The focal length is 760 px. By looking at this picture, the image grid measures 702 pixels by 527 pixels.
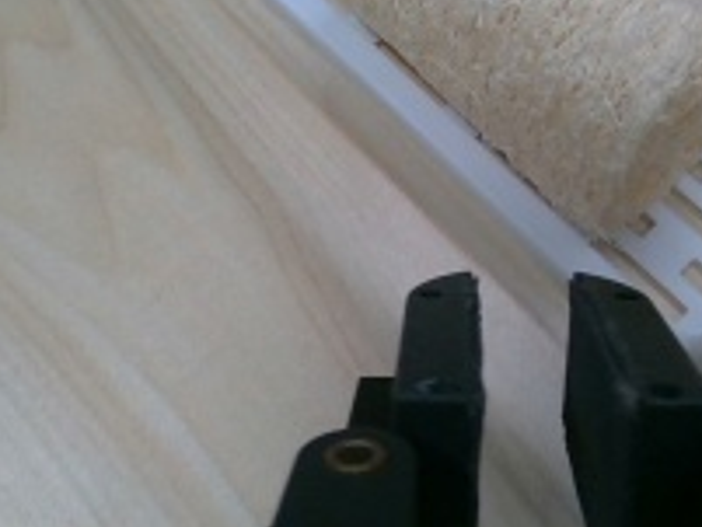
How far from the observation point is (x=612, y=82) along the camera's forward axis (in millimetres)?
114

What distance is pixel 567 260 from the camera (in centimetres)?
14.0

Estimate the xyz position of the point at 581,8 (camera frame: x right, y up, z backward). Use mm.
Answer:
(36, 40, -116)

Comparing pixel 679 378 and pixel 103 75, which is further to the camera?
pixel 103 75

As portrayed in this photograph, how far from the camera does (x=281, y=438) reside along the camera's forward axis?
0.13 meters

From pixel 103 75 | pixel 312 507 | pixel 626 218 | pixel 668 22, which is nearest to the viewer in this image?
pixel 312 507

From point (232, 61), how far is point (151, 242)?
0.147 ft

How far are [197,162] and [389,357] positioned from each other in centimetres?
5.7

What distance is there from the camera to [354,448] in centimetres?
7.2

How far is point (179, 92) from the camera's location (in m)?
0.17

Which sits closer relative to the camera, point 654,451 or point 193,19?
point 654,451

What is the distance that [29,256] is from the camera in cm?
15.3

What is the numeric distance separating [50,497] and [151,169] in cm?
6.5

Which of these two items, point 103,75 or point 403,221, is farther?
point 103,75

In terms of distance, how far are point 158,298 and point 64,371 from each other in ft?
0.07

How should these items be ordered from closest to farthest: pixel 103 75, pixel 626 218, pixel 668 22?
pixel 668 22
pixel 626 218
pixel 103 75

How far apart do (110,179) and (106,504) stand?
0.208 feet

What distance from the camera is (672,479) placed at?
7.0cm

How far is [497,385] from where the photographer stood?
0.13m

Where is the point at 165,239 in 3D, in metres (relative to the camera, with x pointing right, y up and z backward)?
(-0.035, 0.005, -0.152)

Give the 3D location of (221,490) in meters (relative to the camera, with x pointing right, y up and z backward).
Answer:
(-0.022, -0.039, -0.132)

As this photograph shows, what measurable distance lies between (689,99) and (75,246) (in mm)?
115

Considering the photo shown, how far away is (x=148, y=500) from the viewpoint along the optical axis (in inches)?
5.20
